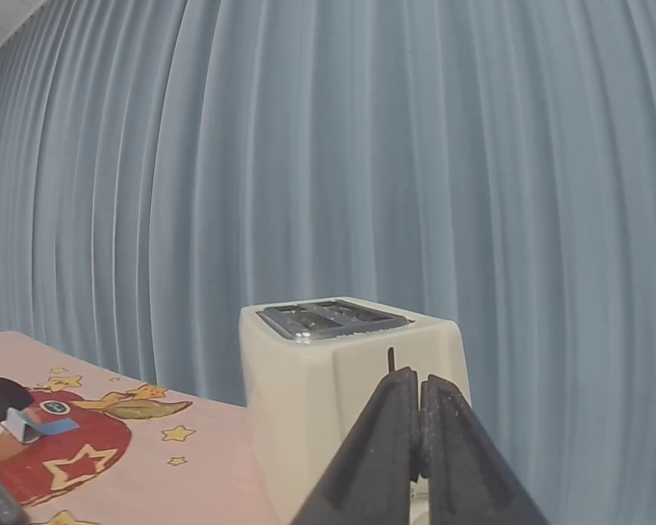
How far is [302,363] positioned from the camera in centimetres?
19.2

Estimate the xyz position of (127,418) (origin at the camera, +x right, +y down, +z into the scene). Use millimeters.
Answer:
(-270, 208, 443)

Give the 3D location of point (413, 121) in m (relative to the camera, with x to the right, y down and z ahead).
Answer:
(0.207, -0.354, 0.820)

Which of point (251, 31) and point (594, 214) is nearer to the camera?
point (594, 214)

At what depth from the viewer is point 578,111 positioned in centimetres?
62.9

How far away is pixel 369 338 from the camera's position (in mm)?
205

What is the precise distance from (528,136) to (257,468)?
2.653 ft

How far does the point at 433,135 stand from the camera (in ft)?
2.608

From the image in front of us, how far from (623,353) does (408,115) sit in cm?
82.0

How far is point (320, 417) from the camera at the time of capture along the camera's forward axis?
0.189 meters

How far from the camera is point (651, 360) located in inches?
24.50

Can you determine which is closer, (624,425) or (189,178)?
(624,425)

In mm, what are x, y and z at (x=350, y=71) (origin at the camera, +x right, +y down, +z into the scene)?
(45, -531, 895)

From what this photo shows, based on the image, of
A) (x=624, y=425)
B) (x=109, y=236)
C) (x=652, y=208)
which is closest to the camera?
(x=652, y=208)

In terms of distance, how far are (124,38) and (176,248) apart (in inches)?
42.75

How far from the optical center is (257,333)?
259mm

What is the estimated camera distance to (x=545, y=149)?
68.1 cm

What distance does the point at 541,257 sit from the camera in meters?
0.720

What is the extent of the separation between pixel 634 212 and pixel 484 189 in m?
0.374

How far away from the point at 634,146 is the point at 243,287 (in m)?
1.128

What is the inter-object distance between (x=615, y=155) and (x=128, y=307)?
1640 millimetres

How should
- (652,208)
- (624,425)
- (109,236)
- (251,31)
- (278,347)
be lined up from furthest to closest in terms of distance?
(109,236), (251,31), (624,425), (652,208), (278,347)

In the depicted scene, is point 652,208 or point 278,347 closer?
point 278,347
